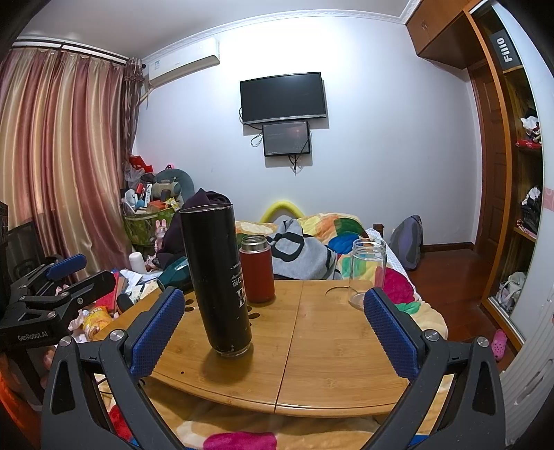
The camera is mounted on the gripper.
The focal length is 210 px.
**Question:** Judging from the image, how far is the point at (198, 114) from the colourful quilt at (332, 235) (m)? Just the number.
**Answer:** 1.74

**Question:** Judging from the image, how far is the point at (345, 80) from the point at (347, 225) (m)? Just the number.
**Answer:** 1.41

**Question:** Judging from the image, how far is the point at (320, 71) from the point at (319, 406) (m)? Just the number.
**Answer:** 2.10

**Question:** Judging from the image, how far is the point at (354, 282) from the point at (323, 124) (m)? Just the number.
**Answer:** 1.66

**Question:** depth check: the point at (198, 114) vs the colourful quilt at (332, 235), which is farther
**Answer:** point at (198, 114)

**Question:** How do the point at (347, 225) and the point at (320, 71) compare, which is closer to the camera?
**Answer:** point at (347, 225)

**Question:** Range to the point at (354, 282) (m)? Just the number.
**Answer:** 0.35

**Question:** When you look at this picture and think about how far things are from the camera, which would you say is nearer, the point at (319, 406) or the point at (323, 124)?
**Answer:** point at (319, 406)

